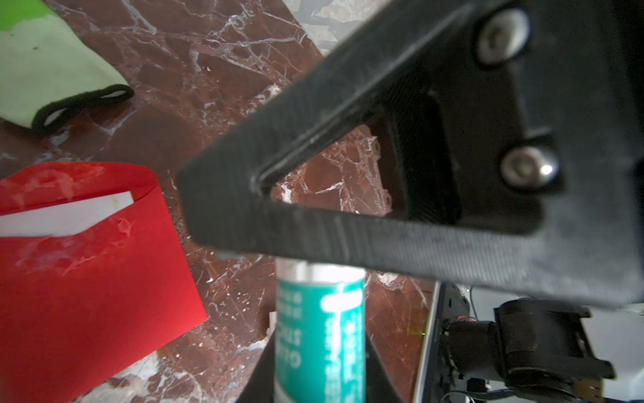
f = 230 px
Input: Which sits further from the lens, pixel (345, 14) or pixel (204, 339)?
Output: Pixel (345, 14).
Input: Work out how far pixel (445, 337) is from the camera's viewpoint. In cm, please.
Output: 31.6 cm.
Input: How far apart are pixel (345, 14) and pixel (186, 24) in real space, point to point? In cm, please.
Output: 32.5 cm.
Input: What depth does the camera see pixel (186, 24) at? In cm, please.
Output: 26.9 cm.
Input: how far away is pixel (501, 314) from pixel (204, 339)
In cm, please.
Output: 31.8 cm.
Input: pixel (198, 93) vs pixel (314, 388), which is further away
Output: Pixel (198, 93).
